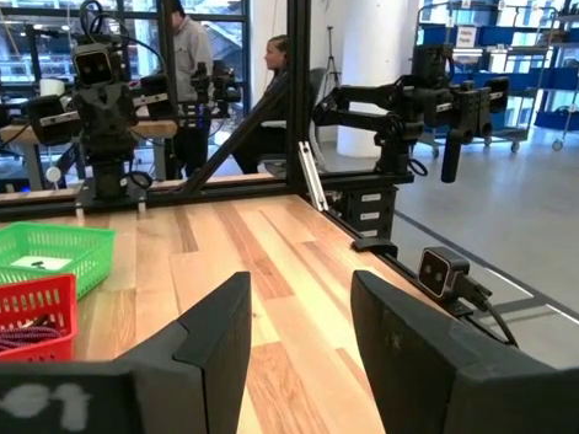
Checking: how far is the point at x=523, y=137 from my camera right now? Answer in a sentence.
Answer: The camera is separated from the point at x=523, y=137 by 4750 mm.
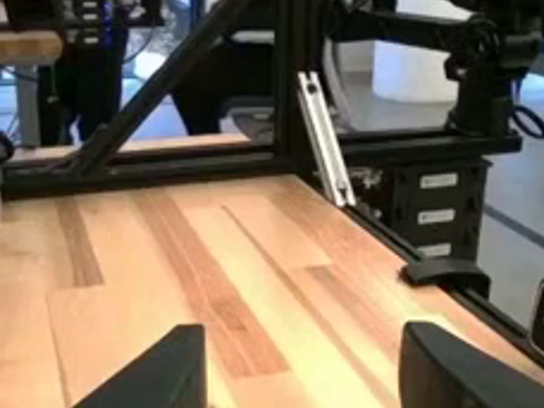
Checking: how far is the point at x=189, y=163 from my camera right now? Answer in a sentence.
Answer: The camera is separated from the point at x=189, y=163 by 829 mm.
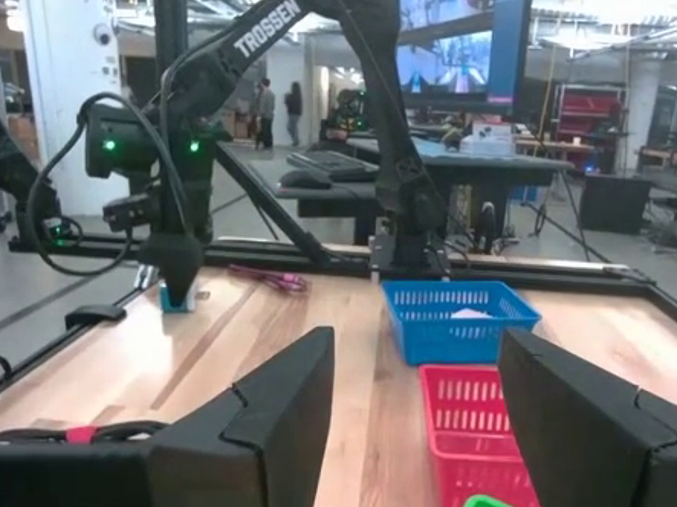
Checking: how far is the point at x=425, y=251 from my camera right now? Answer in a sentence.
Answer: The camera is separated from the point at x=425, y=251 by 762 mm.
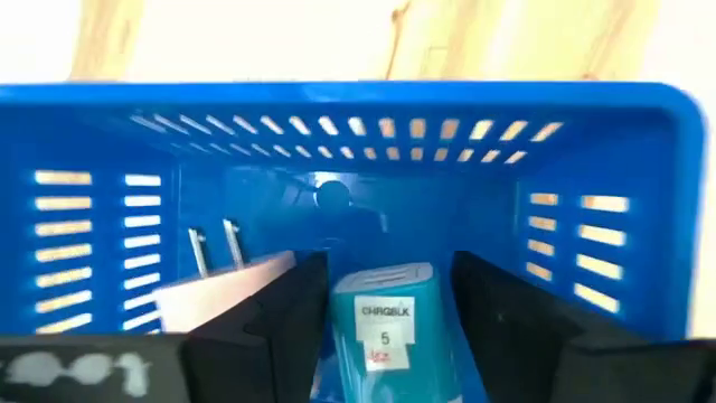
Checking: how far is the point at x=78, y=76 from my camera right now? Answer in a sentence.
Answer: The camera is separated from the point at x=78, y=76 by 148 mm.
